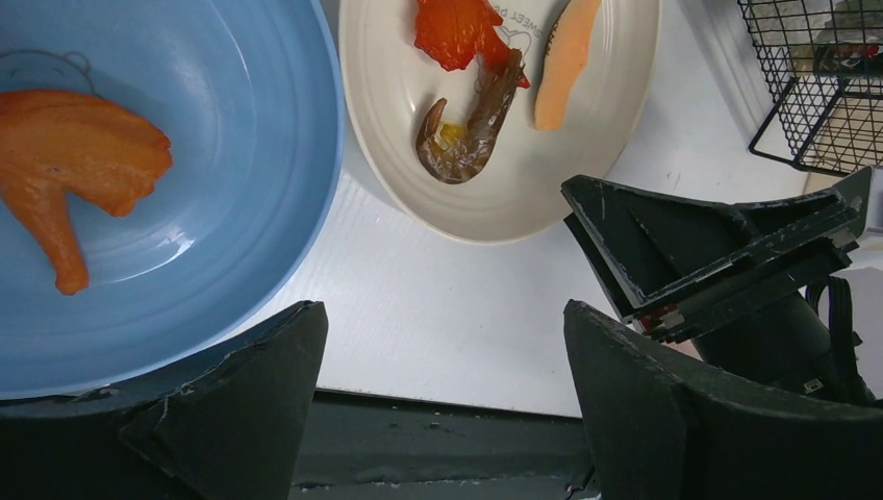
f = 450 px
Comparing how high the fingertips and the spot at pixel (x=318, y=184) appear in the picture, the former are lower.
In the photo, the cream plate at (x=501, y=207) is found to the right of the gripper.
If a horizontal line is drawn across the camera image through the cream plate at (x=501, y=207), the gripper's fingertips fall below it.
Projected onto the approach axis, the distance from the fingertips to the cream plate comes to 11.8 centimeters.
